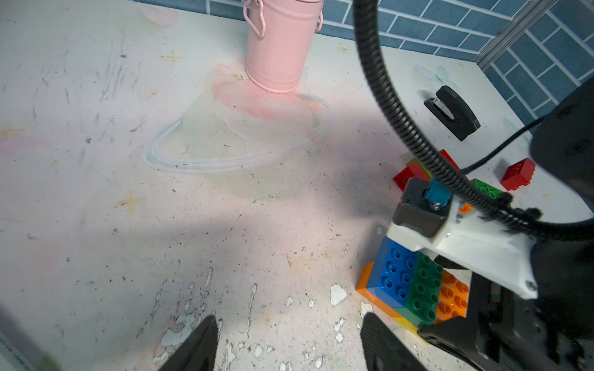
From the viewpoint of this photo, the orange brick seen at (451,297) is 20.6 centimeters away.
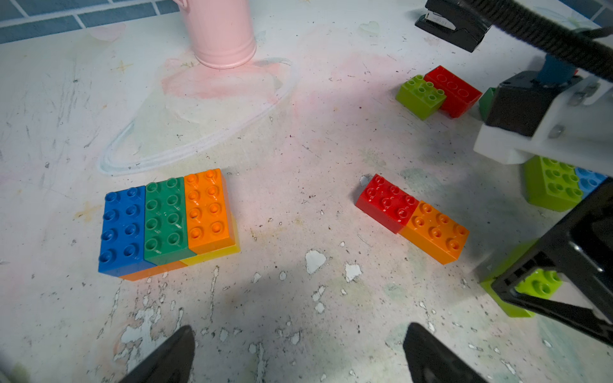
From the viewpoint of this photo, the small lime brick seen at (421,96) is 26.0 centimeters away.
